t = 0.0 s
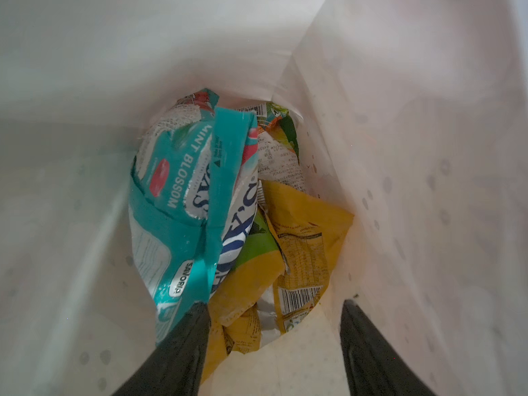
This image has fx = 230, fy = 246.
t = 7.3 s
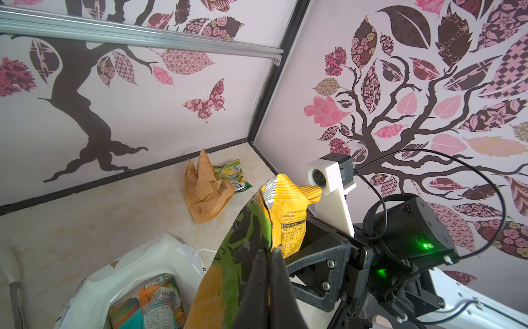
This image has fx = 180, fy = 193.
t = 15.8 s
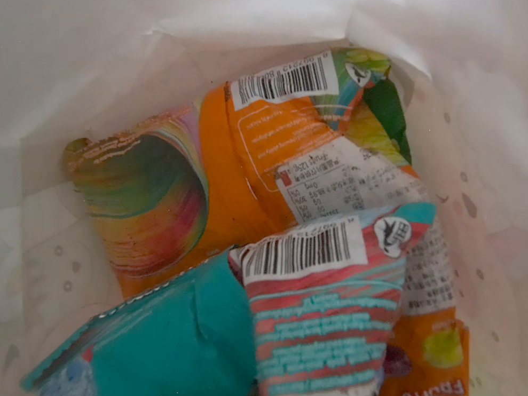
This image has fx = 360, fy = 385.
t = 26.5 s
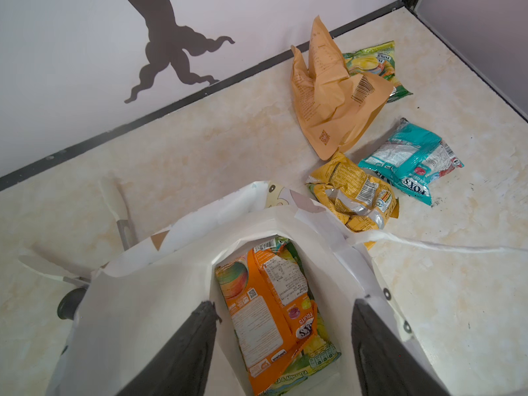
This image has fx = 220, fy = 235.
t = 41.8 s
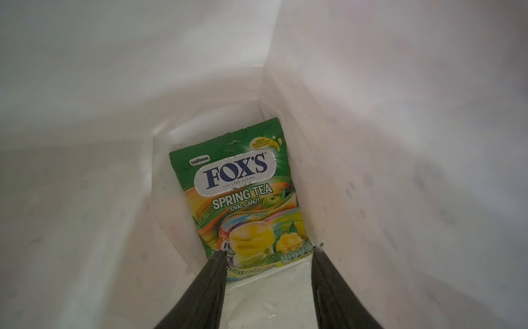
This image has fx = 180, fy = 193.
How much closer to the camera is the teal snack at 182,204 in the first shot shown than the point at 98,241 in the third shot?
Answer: 5.0 centimeters
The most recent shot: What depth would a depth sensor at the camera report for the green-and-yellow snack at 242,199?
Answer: Approximately 21.5 centimeters
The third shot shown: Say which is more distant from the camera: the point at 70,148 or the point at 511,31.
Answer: The point at 70,148
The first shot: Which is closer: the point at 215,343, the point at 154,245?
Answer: The point at 154,245
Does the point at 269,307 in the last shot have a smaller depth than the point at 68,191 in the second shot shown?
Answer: Yes
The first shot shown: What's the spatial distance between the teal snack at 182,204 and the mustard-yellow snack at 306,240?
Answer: Approximately 9.3 centimeters
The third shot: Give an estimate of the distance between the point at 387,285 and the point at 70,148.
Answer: Approximately 12.2 centimeters
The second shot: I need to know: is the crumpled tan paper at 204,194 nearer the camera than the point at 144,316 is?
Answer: No
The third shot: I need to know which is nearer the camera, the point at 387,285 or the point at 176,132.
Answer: The point at 387,285
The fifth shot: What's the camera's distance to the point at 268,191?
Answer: Approximately 21.3 centimeters
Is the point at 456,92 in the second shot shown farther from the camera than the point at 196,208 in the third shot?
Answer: Yes
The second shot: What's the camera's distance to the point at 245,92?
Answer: Approximately 80.3 centimeters
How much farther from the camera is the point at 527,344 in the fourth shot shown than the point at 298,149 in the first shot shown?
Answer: 8.7 centimeters
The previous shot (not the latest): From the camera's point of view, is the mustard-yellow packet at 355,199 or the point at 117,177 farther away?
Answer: The point at 117,177
